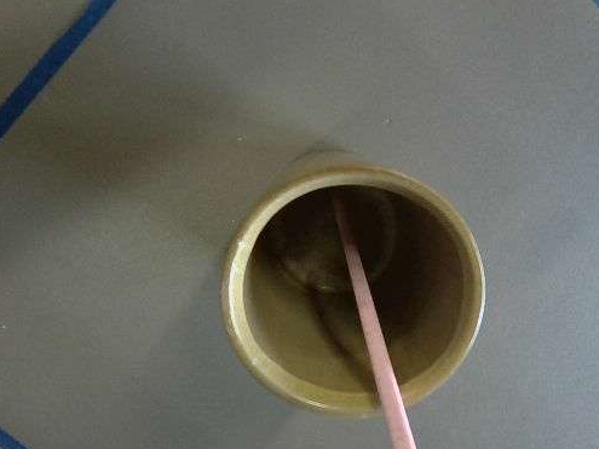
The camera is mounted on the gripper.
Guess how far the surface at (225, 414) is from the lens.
Estimated at 31.9cm.
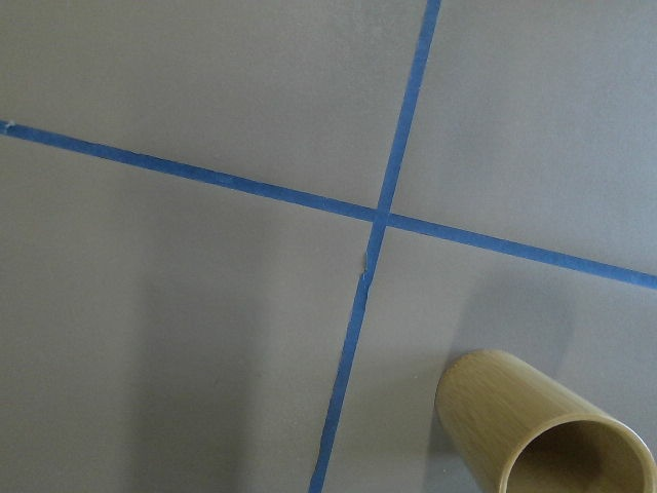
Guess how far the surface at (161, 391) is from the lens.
Estimated at 36.2cm.
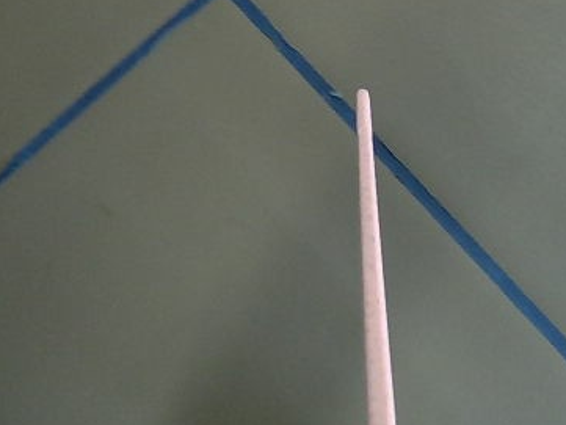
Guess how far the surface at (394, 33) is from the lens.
Estimated at 50.9cm.
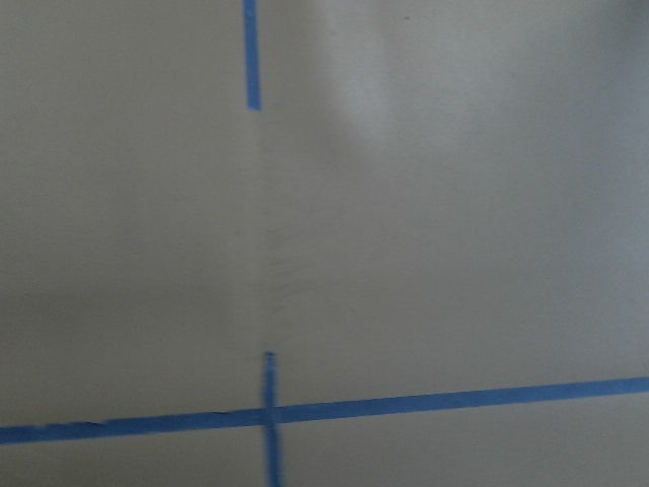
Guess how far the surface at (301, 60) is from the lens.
Estimated at 34.8cm.
